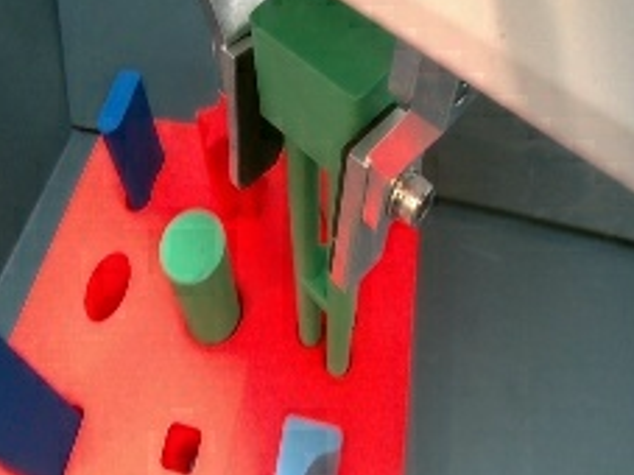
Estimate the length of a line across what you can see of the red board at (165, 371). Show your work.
Real size ≈ 22.6 cm
Opposite edges: (21, 316), (399, 462)
Size in pixels = sqrt((399 - 21)^2 + (462 - 316)^2) = 405 px
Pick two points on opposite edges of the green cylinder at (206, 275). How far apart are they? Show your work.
Real size ≈ 3.0 cm
Opposite edges: (170, 283), (231, 270)
Size in pixels = sqrt((231 - 170)^2 + (283 - 270)^2) = 62 px
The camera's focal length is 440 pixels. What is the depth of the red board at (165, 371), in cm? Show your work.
Depth = focal length * real size / size in pixels = 440 * 22.6 / 405 = 24.6 cm
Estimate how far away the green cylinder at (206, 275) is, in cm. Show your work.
Depth = focal length * real size / size in pixels = 440 * 3.0 / 62 = 21.3 cm
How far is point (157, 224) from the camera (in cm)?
28.4
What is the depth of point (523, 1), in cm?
6.2
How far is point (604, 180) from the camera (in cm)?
29.8
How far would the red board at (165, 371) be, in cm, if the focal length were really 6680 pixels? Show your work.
Depth = focal length * real size / size in pixels = 6680 * 22.6 / 405 = 372.8 cm
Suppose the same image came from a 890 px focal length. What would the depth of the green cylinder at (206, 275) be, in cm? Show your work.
Depth = focal length * real size / size in pixels = 890 * 3.0 / 62 = 43.1 cm
